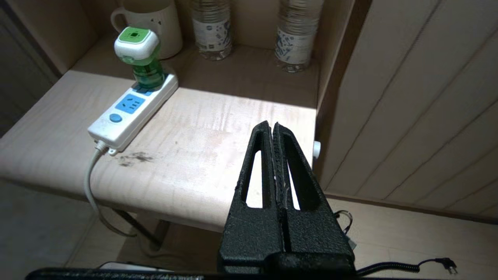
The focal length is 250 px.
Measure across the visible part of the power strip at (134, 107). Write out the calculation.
True size ≈ 5.8 cm
Edge pixels: (122, 95), (147, 120)
Size in the image = √((147 - 122)² + (120 - 95)²) = 35 px
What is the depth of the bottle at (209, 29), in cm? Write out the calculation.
True size ≈ 6.4 cm
Edge pixels: (194, 30), (230, 28)
Size in the image = √((230 - 194)² + (30 - 28)²) = 36 px
Depth = focal length × true size / size in the image = 250 × 6.4 / 36 = 44.4 cm
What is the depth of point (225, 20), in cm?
43.3
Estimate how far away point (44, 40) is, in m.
0.417
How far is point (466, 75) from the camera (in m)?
0.483
